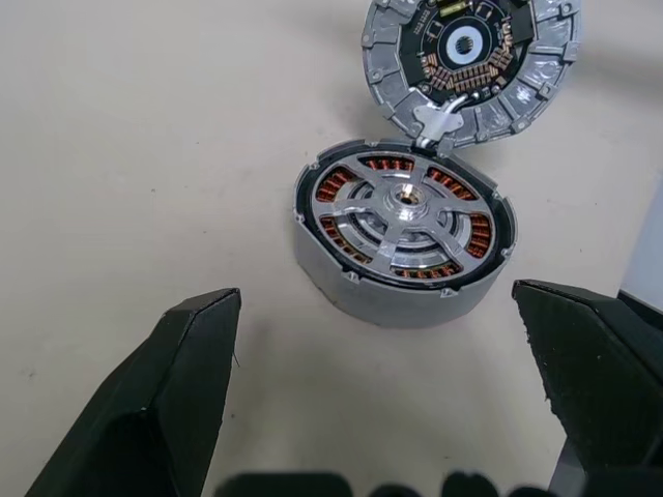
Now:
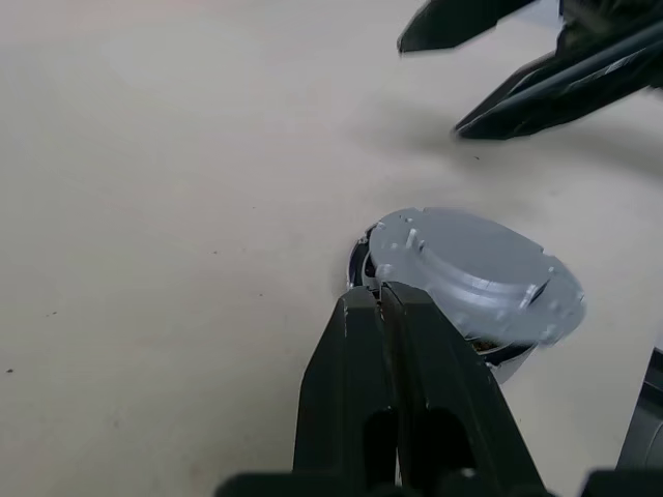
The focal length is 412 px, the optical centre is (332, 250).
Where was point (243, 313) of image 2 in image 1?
[194, 253]
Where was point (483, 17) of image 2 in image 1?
out of view
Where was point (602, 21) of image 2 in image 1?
out of view
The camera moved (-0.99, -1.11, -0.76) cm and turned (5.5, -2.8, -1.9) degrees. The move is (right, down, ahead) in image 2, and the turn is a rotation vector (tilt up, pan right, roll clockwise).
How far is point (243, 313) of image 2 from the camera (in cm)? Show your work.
In image 1: (194, 253)
Lens distortion: small
Corrected for the turn = (194, 253) rotated by (-5.5, 2.8, 1.9) degrees = (215, 288)
Disparity in x = 215 - 243 = -28 px
Pixels from centre = 215 - 332 = -117 px
Depth = (focal length * move right - pixels from centre * move ahead) / disparity = (412 * (-0.99) - (-117) * (-0.76)) / (-28) = (-407.88 - 88.92) / (-28) = -496.8 / (-28) = 17.7 cm
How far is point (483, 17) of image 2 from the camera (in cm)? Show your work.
In image 1: out of view, so can't triangulate
Depth by eye ≈ 19.4 cm
